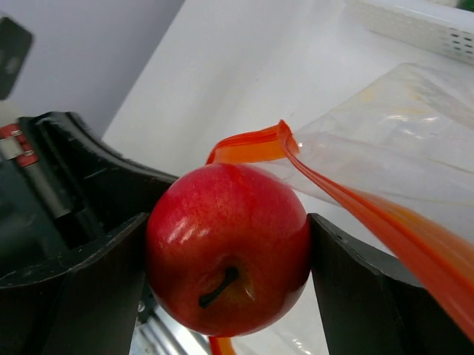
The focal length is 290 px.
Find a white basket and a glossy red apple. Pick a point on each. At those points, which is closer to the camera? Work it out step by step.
White basket: pixel (437, 27), depth ≈ 21.8 cm
Glossy red apple: pixel (227, 232), depth ≈ 10.7 cm
Comparison: 10.7 < 21.8
Closer to the camera: glossy red apple
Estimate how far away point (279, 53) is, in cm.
40.2
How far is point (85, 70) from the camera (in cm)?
57.3
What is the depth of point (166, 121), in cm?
48.0
